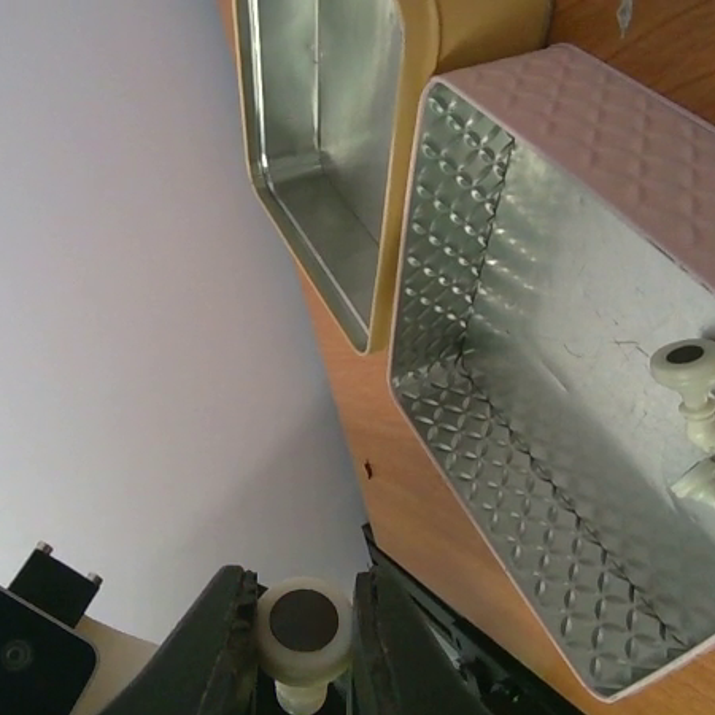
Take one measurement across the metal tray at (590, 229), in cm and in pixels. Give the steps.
Real size ≈ 22.2 cm
Edges: (599, 62), (599, 696)
Apparent size = 696 − 62 = 634 px
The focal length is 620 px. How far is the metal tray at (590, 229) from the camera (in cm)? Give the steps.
Depth = focal length × real size / apparent size = 620 × 22.2 / 634 = 21.7 cm
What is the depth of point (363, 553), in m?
0.69
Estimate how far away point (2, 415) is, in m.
0.59
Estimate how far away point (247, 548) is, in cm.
66.2
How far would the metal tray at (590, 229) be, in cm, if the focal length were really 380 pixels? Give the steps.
Depth = focal length × real size / apparent size = 380 × 22.2 / 634 = 13.3 cm
